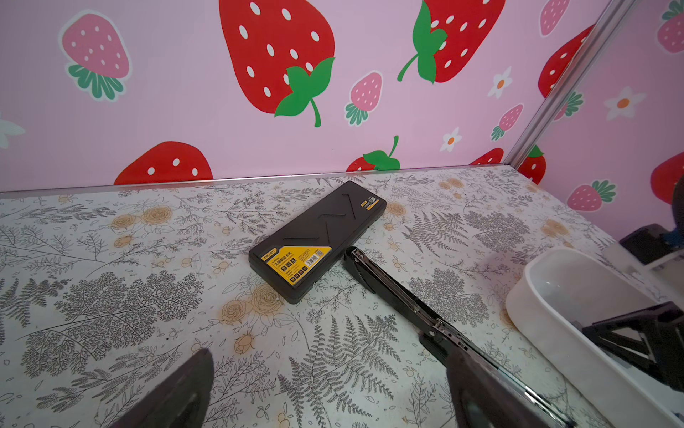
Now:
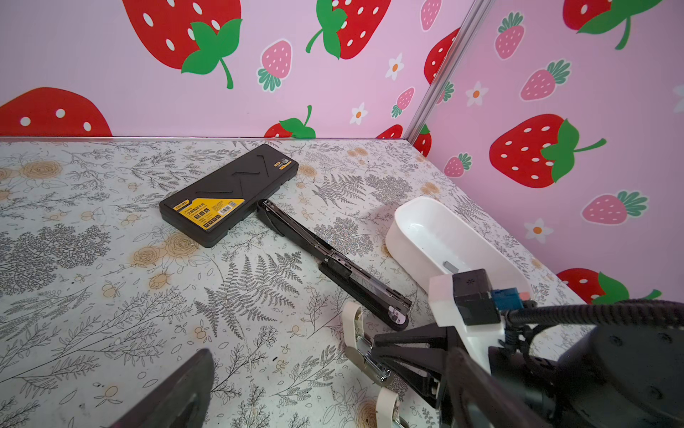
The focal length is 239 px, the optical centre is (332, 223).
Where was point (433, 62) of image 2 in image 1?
[552, 71]
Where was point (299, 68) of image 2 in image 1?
[388, 98]
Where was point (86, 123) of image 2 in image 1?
[194, 169]
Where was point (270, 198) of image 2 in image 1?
[357, 243]
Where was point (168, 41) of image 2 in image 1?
[265, 88]
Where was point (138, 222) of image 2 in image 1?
[228, 271]
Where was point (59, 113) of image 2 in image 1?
[175, 162]
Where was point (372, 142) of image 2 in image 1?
[467, 170]
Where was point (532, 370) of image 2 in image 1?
moved
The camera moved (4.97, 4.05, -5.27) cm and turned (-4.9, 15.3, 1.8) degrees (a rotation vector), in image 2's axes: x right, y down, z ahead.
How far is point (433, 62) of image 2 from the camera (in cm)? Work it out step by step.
In image 1: (552, 71)
Lens distortion: small, but non-square pixels can throw off triangulation
Depth by eye: about 73.0 cm
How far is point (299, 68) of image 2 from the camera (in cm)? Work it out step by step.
In image 1: (388, 98)
Lens distortion: small, but non-square pixels can throw off triangulation
Depth by eye: about 53.6 cm
